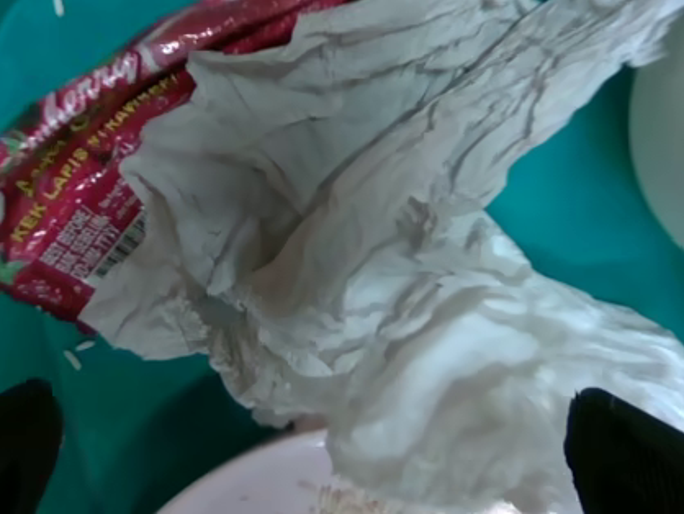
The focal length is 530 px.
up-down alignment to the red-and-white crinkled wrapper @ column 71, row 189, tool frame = up 22 mm
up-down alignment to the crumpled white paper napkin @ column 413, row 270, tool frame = up 9 mm
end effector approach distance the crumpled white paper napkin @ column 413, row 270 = 33 mm
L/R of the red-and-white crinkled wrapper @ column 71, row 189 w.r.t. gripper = left
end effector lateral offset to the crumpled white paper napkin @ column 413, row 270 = right 23 mm
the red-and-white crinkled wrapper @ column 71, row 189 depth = 131 mm
